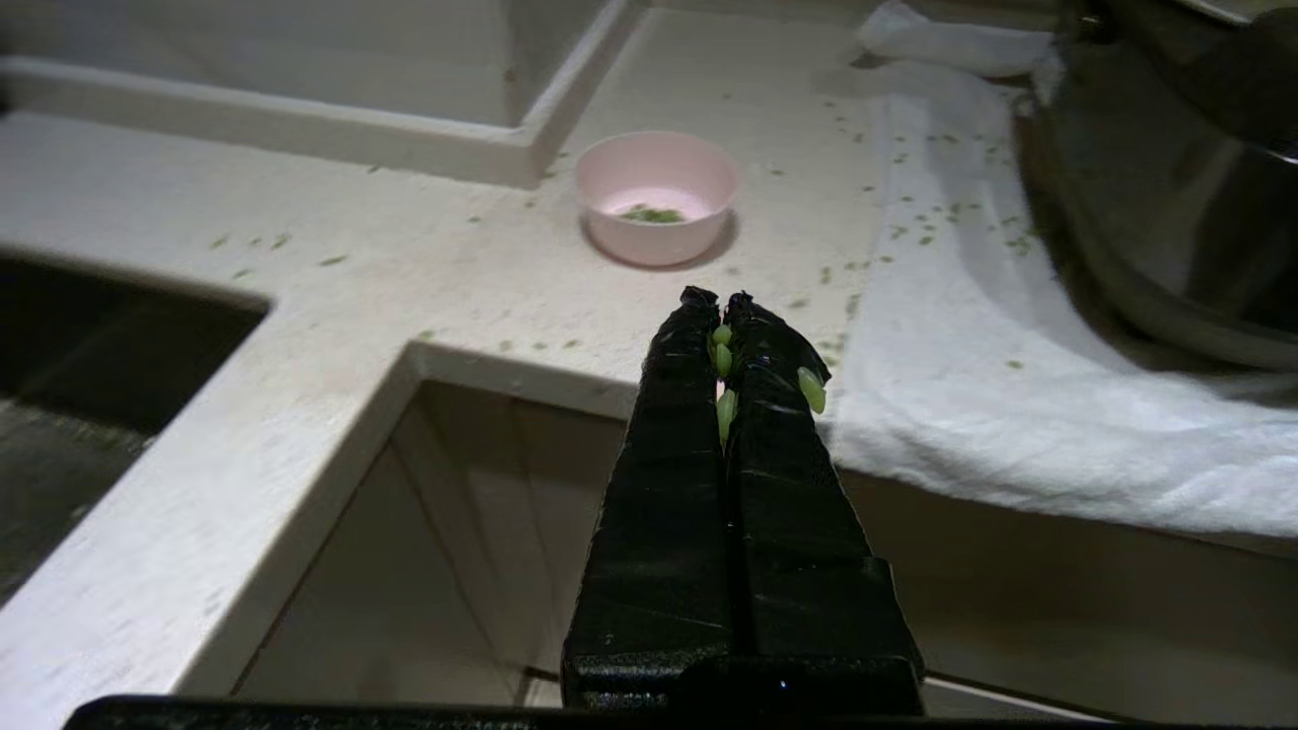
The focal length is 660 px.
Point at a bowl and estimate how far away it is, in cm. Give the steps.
Pixel: (655, 173)
Edge pixels: (581, 199), (732, 199)
Span in pixels = 732 − 581 = 151 px
Physical span ≈ 11.1 cm
Distance = focal length × physical span ÷ span in pixels = 660 × 11.1 ÷ 151 = 48.5 cm
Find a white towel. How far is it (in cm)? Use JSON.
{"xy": [1016, 407], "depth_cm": 38.5}
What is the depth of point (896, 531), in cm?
46.6
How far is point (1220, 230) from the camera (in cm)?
33.8
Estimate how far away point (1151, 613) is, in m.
0.464
